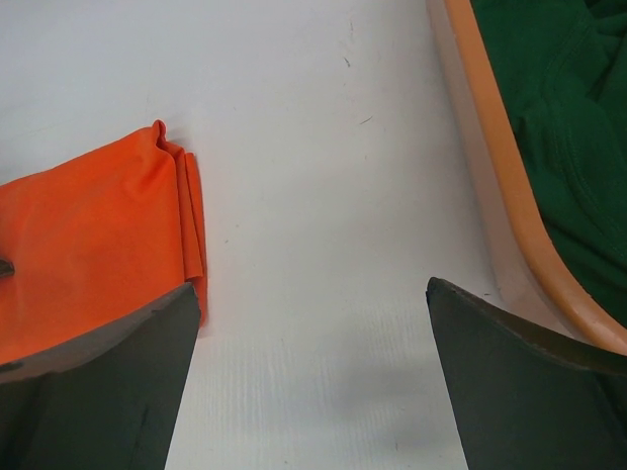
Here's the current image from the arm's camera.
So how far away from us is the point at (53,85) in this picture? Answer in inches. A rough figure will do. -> Around 19 in
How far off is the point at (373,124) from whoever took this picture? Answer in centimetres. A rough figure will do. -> Around 34 cm
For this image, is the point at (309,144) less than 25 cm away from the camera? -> No
